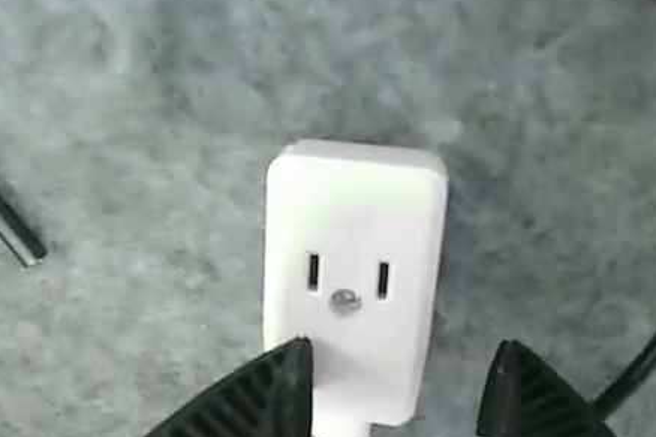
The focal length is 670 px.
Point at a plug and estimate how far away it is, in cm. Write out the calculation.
Pixel: (355, 208)
Opposite edges: (264, 288), (433, 303)
Span in the image = √((433 - 264)² + (303 - 288)²) = 170 px
Physical span ≈ 3.1 cm
Depth = focal length × physical span / span in the image = 670 × 3.1 / 170 = 12.2 cm
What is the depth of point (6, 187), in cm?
13.2
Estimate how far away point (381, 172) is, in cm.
11.4
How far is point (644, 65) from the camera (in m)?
0.124
